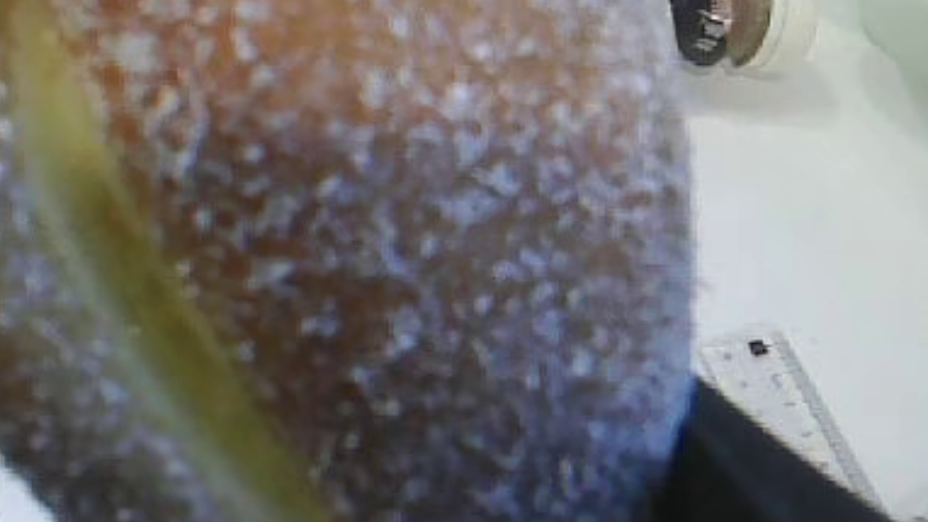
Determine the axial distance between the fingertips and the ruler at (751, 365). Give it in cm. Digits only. 21.4
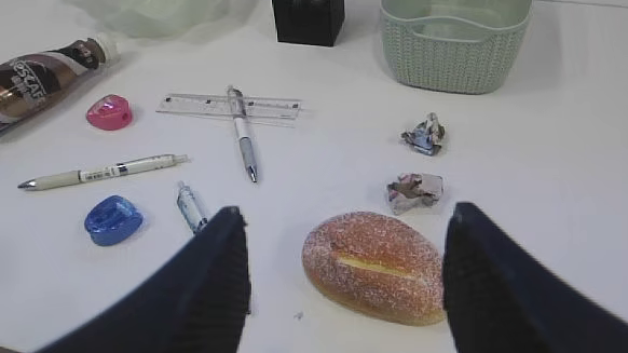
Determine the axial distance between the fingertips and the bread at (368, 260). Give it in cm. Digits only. 18.1
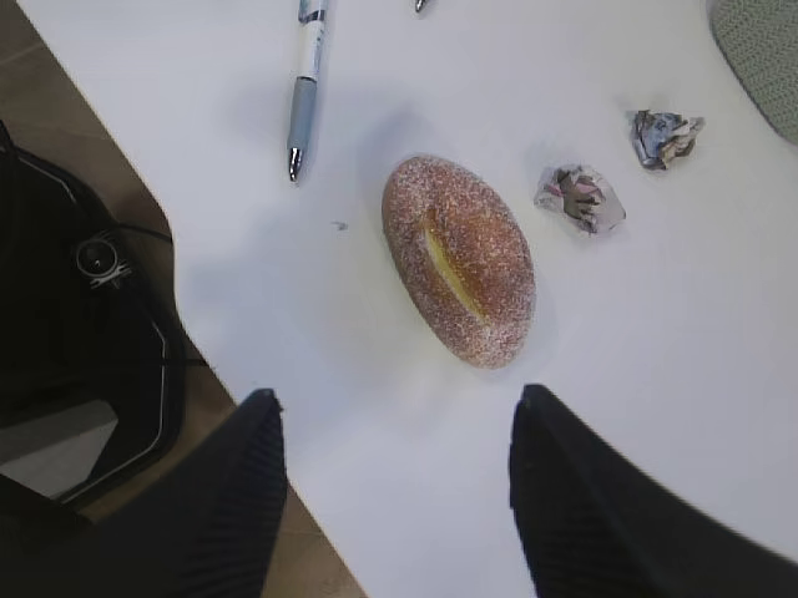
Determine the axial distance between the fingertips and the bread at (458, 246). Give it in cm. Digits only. 16.3
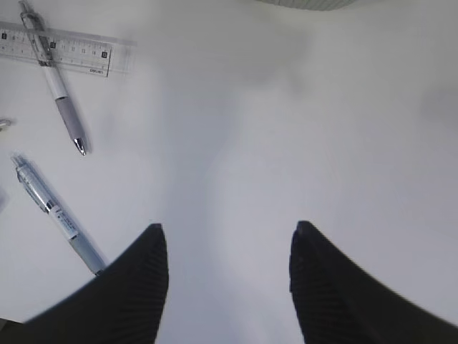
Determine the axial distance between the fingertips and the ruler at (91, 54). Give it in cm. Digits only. 22.6
